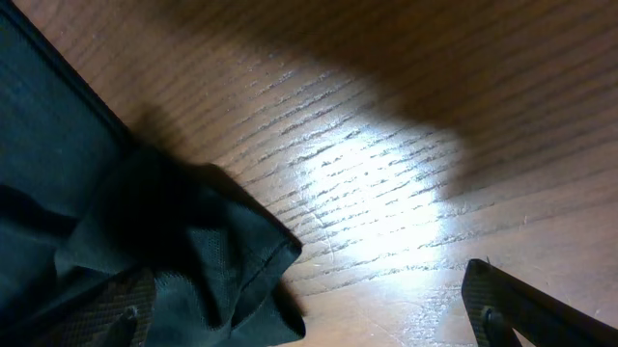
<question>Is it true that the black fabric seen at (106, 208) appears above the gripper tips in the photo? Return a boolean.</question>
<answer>True.</answer>
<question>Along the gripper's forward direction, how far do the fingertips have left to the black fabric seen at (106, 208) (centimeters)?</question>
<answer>Approx. 3 cm.</answer>
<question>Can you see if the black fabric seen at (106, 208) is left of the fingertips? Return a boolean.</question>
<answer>True</answer>
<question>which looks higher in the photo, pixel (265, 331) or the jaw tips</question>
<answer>The jaw tips.</answer>
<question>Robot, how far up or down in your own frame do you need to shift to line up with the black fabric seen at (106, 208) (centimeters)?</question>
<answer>1 cm up.</answer>
